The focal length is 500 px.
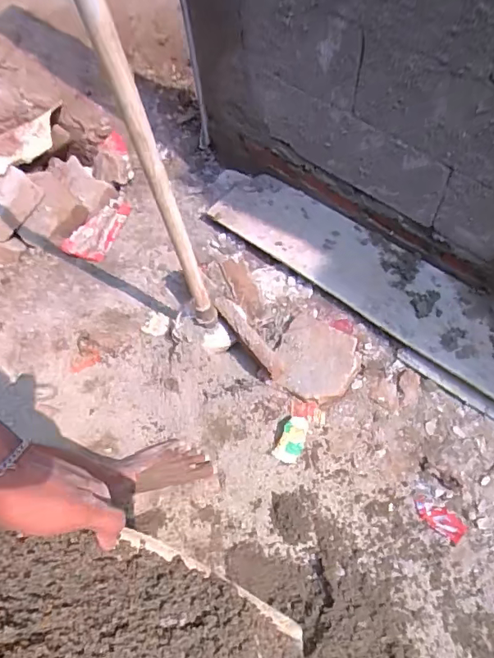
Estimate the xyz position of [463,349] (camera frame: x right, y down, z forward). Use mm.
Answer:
(494, 48, 1115)

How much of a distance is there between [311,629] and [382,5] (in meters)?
1.120

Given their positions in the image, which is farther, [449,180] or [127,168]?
[127,168]

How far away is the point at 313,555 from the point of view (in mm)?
984

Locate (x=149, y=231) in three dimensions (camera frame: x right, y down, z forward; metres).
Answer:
(-0.271, -0.269, 1.420)

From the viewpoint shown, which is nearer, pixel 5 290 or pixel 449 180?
pixel 449 180

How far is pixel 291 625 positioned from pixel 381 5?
3.115ft

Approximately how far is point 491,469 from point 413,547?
0.242 metres

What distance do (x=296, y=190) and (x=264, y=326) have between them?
0.413 m

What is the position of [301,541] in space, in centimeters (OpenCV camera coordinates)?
(11.3, 44.1, 99.9)

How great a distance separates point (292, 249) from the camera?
1.283m

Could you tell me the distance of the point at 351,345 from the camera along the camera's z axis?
114.6cm

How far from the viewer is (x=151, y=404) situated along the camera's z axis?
3.789 feet

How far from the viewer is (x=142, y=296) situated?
1.340 meters

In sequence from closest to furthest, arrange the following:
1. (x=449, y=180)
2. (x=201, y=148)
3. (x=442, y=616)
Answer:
(x=442, y=616) → (x=449, y=180) → (x=201, y=148)

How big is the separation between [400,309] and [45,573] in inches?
39.61

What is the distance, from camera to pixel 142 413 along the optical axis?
1147 mm

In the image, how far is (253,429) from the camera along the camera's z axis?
3.589 feet

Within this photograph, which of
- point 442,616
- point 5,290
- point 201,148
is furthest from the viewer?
point 201,148

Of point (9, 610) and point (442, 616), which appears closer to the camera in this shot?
point (9, 610)

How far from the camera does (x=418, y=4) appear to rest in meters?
0.834

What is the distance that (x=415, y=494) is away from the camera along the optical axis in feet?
3.428

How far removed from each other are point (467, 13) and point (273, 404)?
78.8cm
